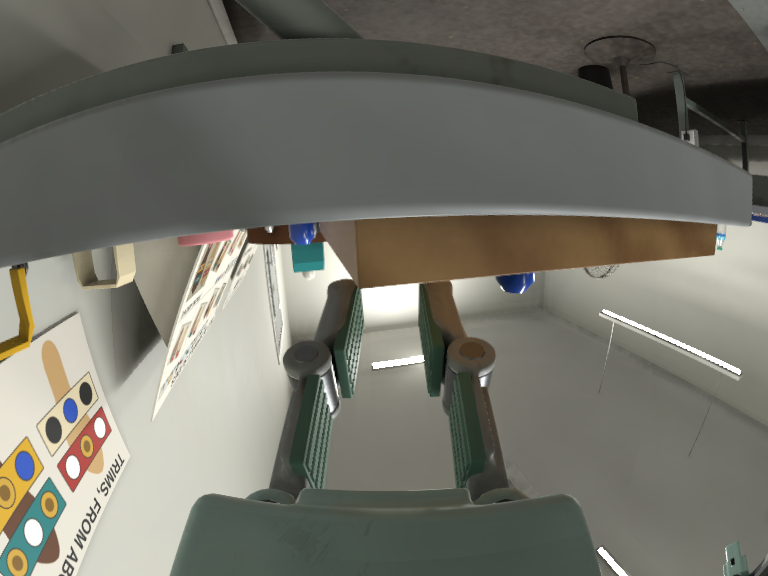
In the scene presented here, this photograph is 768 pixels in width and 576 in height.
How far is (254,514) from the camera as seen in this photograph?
47mm

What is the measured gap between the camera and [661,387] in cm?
276.3

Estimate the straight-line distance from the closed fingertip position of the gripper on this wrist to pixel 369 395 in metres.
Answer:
3.297

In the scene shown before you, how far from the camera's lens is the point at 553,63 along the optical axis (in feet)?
5.033

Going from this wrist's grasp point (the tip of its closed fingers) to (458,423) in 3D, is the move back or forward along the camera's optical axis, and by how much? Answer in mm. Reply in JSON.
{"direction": "back", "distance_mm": 48}

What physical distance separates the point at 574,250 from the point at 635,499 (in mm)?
2632

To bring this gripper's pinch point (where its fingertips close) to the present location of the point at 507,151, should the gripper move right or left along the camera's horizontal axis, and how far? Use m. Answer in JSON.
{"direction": "right", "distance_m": 0.024}

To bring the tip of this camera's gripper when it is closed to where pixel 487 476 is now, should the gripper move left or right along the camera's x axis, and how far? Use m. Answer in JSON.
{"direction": "right", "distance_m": 0.022}

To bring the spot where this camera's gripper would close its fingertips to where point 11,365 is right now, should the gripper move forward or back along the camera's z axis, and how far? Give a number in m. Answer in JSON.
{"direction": "forward", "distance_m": 0.044}

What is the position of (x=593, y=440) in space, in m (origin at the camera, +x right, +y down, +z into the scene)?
(1.697, 1.235, 2.272)

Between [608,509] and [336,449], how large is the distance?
2.034m

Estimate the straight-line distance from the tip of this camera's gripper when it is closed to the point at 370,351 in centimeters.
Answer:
418.9

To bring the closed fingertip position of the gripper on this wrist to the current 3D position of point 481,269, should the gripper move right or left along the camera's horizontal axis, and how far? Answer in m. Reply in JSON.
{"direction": "right", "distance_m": 0.022}

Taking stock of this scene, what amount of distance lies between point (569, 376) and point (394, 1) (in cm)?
364.1

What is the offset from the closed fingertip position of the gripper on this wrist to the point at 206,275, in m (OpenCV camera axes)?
(-0.256, -0.032, 0.317)

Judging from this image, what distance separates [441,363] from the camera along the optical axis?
0.354 ft

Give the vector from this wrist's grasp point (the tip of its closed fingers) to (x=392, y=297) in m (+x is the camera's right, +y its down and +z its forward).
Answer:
(0.115, 0.118, 4.686)

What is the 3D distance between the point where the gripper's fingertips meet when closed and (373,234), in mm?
66

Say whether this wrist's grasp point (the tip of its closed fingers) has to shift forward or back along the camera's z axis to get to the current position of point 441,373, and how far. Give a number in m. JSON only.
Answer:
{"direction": "back", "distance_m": 0.026}

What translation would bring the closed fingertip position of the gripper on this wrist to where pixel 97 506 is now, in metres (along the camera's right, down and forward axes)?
(-0.341, 0.244, 0.116)
